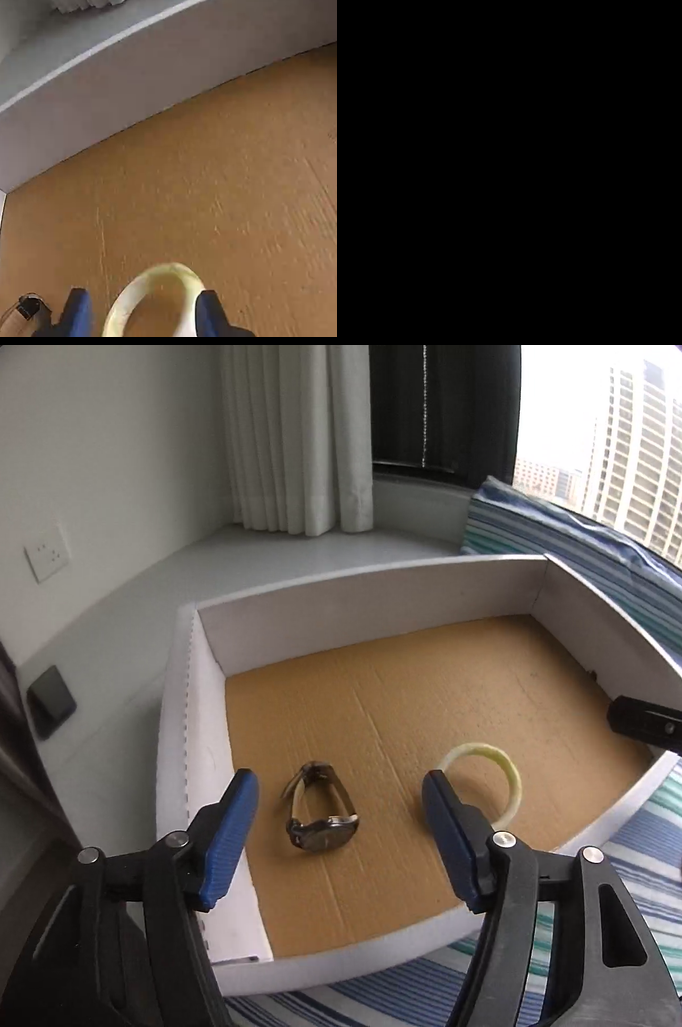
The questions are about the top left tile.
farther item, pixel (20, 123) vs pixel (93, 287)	Pixel (20, 123).
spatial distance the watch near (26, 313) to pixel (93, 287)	6.6 cm.
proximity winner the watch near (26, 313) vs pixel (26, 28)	The watch near (26, 313).
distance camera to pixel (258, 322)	19.0 cm.
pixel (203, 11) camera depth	27.4 cm.
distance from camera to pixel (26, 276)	29.0 cm.
